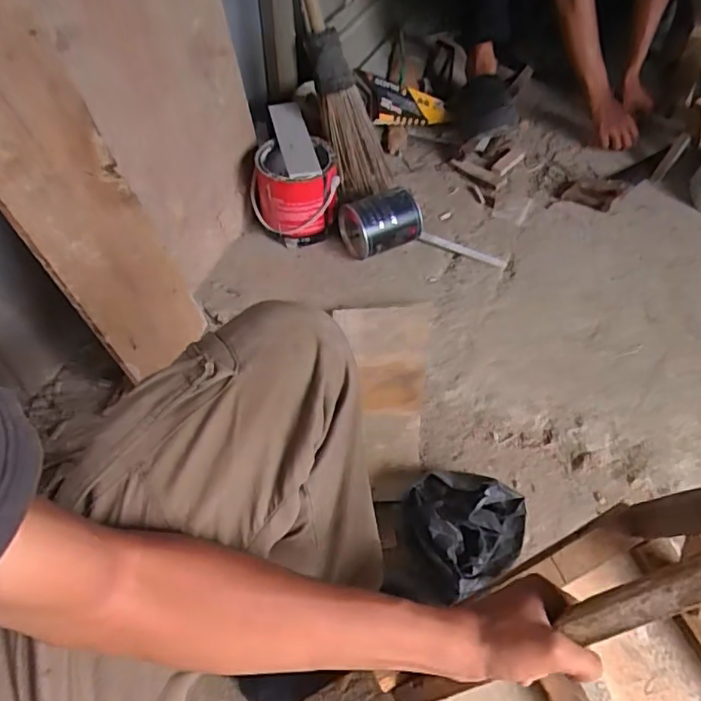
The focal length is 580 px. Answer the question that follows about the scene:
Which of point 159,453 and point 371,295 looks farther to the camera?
point 371,295

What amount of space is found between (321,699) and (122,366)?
525 mm

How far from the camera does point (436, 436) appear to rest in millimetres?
932

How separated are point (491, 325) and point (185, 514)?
2.371 ft

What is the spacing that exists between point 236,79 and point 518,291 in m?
0.657

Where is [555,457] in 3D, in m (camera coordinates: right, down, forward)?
(0.316, 0.166, 0.900)

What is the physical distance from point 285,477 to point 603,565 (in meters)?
0.309

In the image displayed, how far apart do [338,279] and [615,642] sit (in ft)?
2.459

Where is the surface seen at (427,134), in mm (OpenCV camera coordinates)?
(181, -506, 1366)

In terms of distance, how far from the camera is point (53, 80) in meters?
0.675

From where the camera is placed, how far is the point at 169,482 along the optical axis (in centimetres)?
41.3

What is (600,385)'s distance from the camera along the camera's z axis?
933 millimetres

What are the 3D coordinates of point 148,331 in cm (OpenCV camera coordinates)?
(-30.5, -2.9, 88.0)

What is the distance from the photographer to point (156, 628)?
36.8cm

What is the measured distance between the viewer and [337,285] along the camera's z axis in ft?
3.575

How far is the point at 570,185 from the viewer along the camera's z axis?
1270 millimetres

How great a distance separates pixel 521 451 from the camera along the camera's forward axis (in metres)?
0.912

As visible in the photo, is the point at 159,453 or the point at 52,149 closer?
the point at 159,453

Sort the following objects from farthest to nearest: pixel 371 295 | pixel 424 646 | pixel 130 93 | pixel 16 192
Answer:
pixel 371 295 → pixel 130 93 → pixel 16 192 → pixel 424 646

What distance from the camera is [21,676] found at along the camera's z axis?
14.60 inches

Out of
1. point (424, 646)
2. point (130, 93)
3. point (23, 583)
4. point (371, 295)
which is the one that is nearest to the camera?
point (23, 583)

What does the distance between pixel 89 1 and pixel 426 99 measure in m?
0.815
